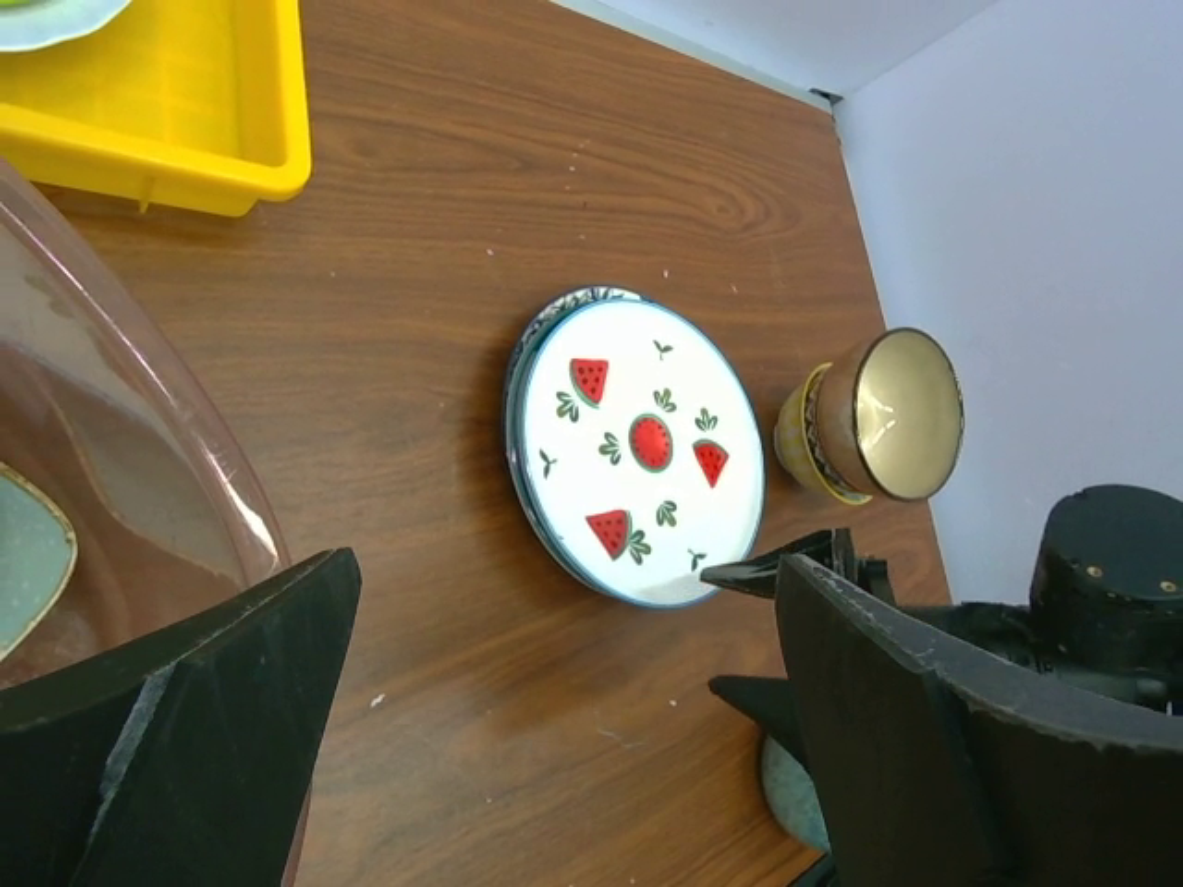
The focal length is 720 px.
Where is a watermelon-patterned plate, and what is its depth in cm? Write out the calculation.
Pixel: (634, 451)
Endpoints: (583, 306), (689, 602)
Size in the image = √((689 - 583)² + (602 - 306)²) = 314 px
True size ≈ 20.2 cm
Depth = focal length × true size / size in the image = 720 × 20.2 / 314 = 46.3 cm
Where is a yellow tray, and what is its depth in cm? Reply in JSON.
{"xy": [174, 106], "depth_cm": 36.5}
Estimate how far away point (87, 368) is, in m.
0.209
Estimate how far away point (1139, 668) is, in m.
0.279
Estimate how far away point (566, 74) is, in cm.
55.9
